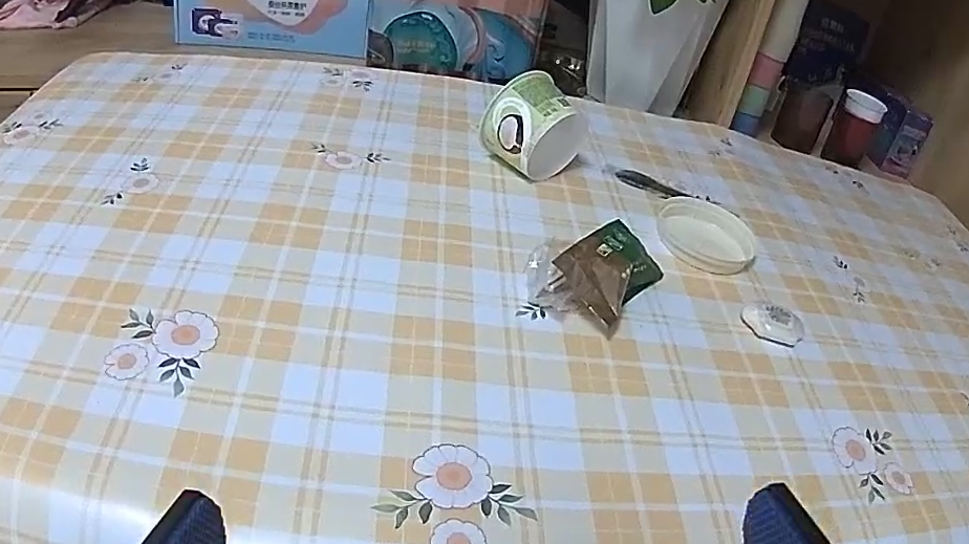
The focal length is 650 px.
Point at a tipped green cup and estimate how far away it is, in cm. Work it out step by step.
Pixel: (534, 125)
Edge pixels: (498, 157), (568, 97)
Size in the image = sqrt((568 - 498)^2 + (157 - 97)^2) = 92 px
Actual size ≈ 7.6 cm
Distance from the camera = focal length * actual size / size in the image = 650 * 7.6 / 92 = 53.7 cm
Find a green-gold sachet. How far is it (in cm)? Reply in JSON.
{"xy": [605, 272], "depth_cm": 40.4}
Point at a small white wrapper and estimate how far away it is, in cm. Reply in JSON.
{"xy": [773, 321], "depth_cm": 43.8}
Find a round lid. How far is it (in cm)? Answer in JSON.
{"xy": [707, 235], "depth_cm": 53.1}
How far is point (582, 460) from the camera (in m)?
0.330
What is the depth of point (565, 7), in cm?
89.3
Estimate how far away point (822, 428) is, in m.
0.379
